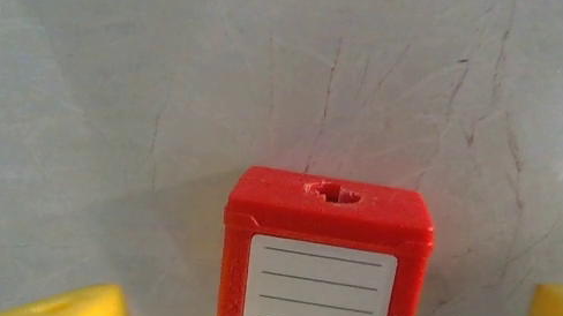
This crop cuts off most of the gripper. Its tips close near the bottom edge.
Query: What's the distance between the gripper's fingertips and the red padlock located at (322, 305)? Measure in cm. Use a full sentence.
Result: The distance separating the red padlock located at (322, 305) from the fingertips is 0.9 centimetres.
